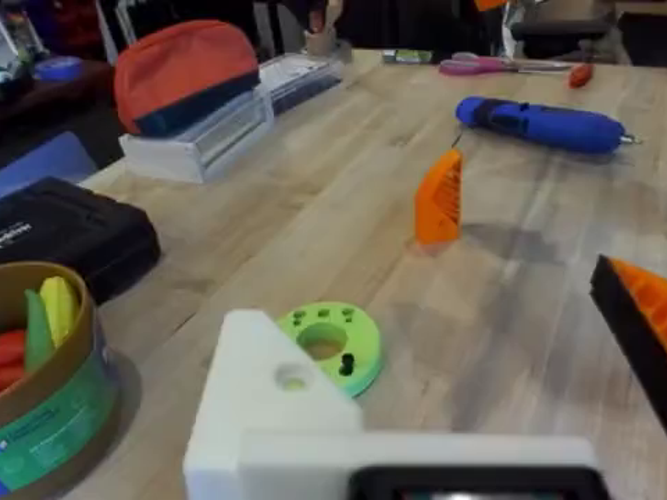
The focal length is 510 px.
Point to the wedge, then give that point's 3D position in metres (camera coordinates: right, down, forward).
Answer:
(439, 197), at (0.096, -0.047, 0.454)

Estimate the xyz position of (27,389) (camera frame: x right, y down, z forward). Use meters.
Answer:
(-0.159, 0.073, 0.271)

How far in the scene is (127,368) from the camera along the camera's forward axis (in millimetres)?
402

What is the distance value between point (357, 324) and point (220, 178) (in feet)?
1.099

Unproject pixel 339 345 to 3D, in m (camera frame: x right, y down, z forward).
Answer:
(0.005, 0.073, 0.386)

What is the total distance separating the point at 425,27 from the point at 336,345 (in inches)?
59.71

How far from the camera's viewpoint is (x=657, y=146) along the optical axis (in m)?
0.581

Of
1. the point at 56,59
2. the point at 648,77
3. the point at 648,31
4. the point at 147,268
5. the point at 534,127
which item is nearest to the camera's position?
the point at 147,268

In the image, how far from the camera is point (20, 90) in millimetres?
1368

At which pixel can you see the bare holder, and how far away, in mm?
(360, 339), 370 mm

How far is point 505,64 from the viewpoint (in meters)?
0.837

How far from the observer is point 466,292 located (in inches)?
16.67

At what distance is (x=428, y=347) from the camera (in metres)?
0.381

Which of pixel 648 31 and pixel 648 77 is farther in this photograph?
pixel 648 31

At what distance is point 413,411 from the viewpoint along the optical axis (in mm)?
338

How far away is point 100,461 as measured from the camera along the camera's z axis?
0.338 meters

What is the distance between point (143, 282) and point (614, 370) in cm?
40.5

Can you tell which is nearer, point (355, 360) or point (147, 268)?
point (355, 360)

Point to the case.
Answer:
(36, 236)

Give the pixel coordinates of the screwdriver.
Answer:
(542,122)

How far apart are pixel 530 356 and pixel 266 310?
0.215 m
